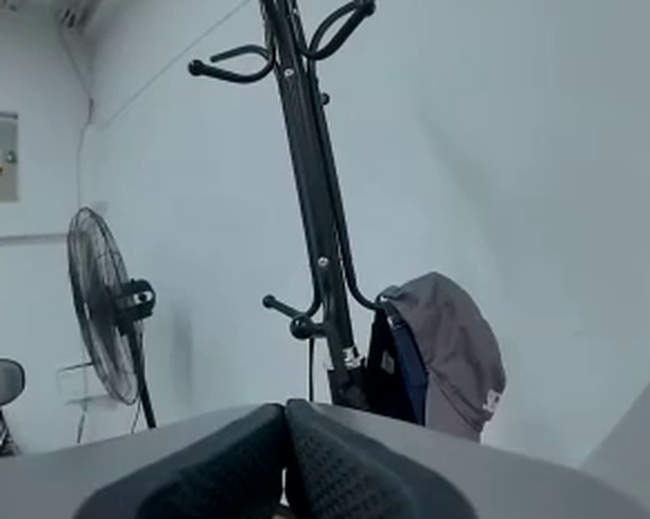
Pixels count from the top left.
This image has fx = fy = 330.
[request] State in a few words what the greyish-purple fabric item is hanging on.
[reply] on the black coat rack
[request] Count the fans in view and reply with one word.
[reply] One
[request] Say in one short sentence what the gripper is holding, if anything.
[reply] The gripper doesn't appear to be holding anything.
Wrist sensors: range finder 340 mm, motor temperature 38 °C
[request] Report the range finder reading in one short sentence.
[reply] The range finder reads 340 mm.
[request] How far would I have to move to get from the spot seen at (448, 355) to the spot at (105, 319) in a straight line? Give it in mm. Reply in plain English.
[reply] In the real scene, the spot seen at (448, 355) and the spot at (105, 319) are separated by 1255 mm, point to point.
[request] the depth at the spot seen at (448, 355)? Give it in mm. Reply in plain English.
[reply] From the viewpoint of this photo, the spot seen at (448, 355) is 404 mm away.
